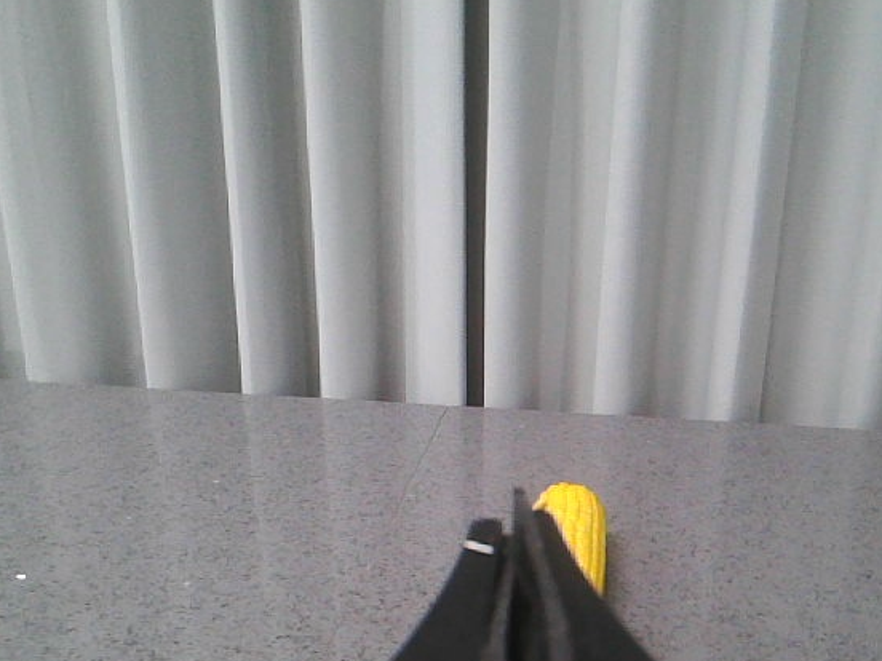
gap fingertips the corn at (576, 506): 16.2 inches
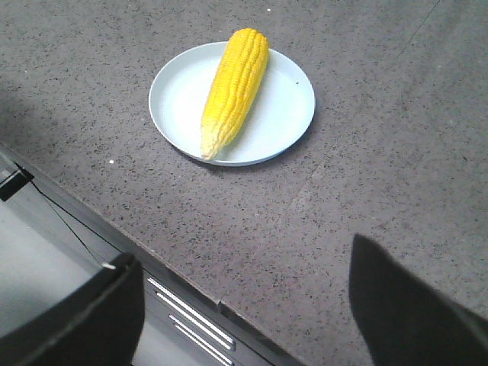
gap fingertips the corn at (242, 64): 12.7 inches
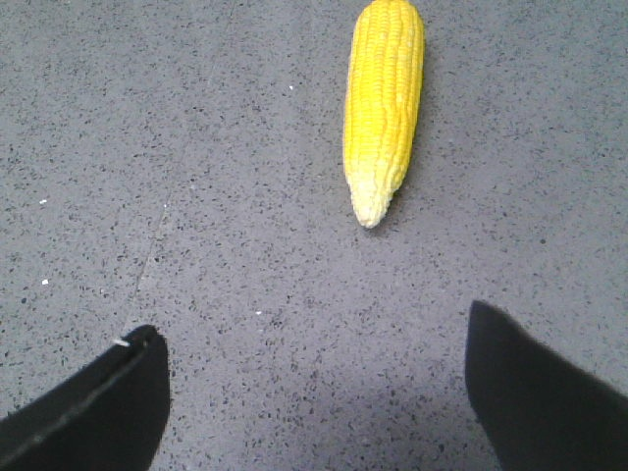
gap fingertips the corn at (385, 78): 9.2 inches
